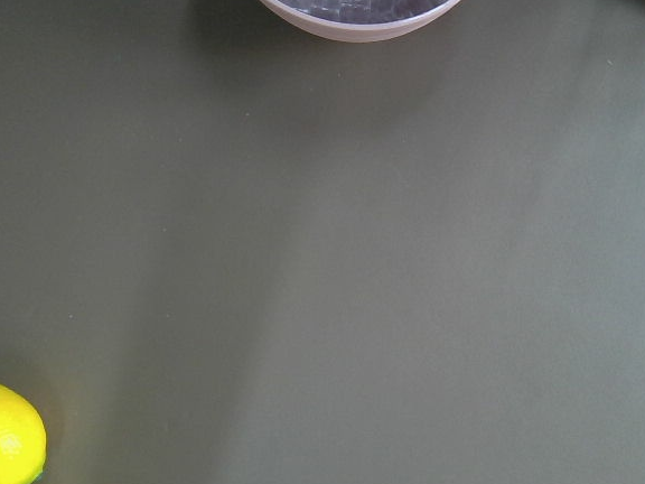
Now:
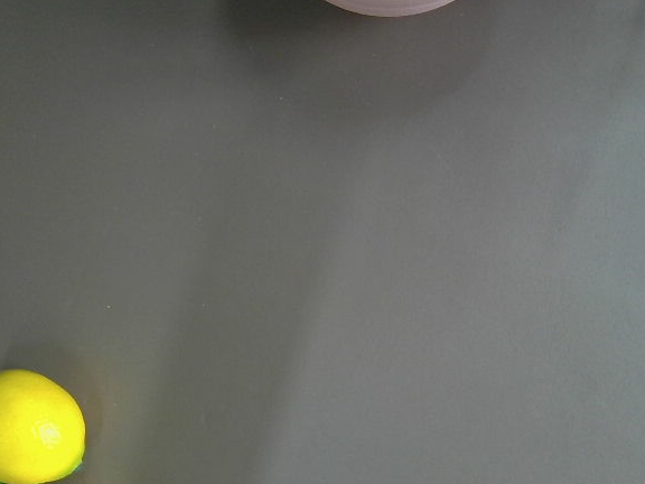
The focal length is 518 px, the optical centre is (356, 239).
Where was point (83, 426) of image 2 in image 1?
[44, 435]
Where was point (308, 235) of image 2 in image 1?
[273, 248]
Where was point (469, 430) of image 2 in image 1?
[424, 435]
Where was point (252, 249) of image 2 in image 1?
[217, 260]
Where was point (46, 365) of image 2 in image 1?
[6, 374]
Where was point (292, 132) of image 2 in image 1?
[259, 148]
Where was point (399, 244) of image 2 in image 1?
[360, 258]
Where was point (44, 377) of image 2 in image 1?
[5, 387]
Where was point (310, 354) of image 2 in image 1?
[273, 363]
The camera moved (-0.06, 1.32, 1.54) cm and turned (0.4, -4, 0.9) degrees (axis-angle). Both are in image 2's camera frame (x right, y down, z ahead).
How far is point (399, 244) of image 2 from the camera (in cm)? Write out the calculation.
In image 1: (360, 258)
Lens distortion: small
Corrected for the turn = (360, 258) rotated by (-0.4, 4, -0.9) degrees = (397, 261)
Disparity in y = 261 - 244 = 17 px
Pixels from centre = 261 - 239 = 22 px
Depth = (focal length × move down - pixels from centre × move ahead) / disparity = (518 × 1.32 - 22 × 1.54) / 17 = (683.76 - 33.88) / 17 = 649.88 / 17 = 38.2 cm
